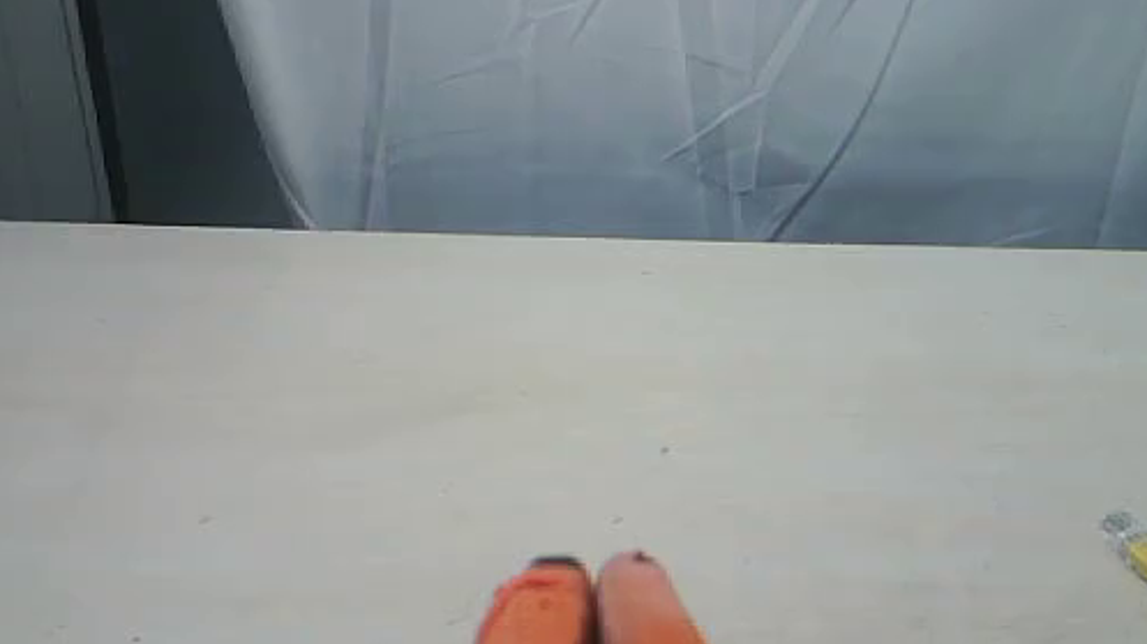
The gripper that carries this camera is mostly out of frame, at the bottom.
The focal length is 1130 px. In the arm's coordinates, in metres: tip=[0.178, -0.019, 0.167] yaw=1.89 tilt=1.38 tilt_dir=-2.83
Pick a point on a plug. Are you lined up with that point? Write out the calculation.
Plug: pixel (1122, 532)
Where the gripper would land, going straight down: below the picture
Offset right in the picture ≈ 0.226 m
Offset up in the picture ≈ 0.266 m
Picture right, in the arm's axes = (cos(yaw), sin(yaw)) = (cos(1.89), sin(1.89)) = (-0.314, 0.949)
Picture up, in the arm's axes = (-sin(yaw), cos(yaw)) = (-0.949, -0.314)
Move = offset right × picture right + offset up × picture up = 0.226 × (-0.314, 0.949) + 0.266 × (-0.949, -0.314) = (-0.323, 0.131) m
New position = tip + move = (0.178, -0.019) + (-0.323, 0.131) = (-0.145, 0.112) m
Distance to move = √((-0.323)² + 0.131²) = 0.349 m
Lined up (within 0.02 m)? 0.349 ≥ 0.02, so no
